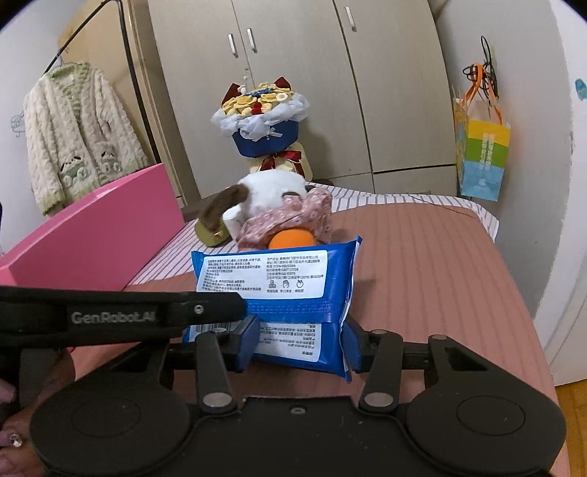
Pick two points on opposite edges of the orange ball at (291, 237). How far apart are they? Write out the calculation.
True size ≈ 3.5 cm
Opposite edges: (270, 239), (313, 236)
Size in the image = √((313 - 270)² + (239 - 236)²) = 43 px
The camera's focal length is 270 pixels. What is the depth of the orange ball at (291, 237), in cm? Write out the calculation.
Depth = focal length · true size / size in the image = 270 · 3.5 / 43 = 22.0 cm
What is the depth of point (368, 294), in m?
0.198
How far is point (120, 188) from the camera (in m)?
0.285
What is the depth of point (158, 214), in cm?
36.0
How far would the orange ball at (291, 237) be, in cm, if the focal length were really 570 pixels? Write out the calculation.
Depth = focal length · true size / size in the image = 570 · 3.5 / 43 = 46.4 cm
